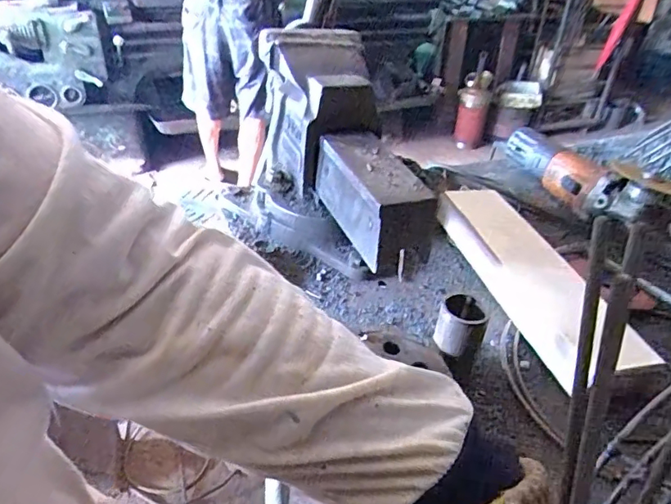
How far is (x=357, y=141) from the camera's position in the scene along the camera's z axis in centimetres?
55.4

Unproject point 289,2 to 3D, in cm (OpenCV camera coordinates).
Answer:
(-22.1, -119.7, 248.6)

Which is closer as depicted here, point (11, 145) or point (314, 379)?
point (11, 145)

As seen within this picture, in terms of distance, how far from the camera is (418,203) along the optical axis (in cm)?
47.2

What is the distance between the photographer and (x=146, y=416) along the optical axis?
0.252m

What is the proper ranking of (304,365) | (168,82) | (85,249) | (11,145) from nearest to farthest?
1. (11,145)
2. (85,249)
3. (304,365)
4. (168,82)

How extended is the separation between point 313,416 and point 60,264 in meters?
0.130

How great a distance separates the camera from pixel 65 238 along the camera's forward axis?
21.8 cm

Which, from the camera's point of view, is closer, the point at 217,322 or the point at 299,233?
the point at 217,322

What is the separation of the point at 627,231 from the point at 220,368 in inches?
23.55

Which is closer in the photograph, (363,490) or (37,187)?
(37,187)

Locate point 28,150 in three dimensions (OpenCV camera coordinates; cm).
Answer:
(-12.4, -4.1, 20.9)

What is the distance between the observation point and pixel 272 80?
0.697 meters

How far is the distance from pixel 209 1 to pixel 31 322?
1878 millimetres

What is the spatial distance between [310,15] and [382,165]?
0.299 meters

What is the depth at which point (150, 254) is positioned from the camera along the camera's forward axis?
0.247 metres

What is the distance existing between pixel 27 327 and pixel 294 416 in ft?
0.399

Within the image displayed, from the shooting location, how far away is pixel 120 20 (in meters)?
2.190

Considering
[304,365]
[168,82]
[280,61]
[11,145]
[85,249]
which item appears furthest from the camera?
[168,82]

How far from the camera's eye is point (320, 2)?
0.692m

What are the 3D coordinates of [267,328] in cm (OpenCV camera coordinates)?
(-3.2, 3.7, 25.0)

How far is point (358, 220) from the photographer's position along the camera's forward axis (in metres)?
0.503

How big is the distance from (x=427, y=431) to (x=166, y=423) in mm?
128
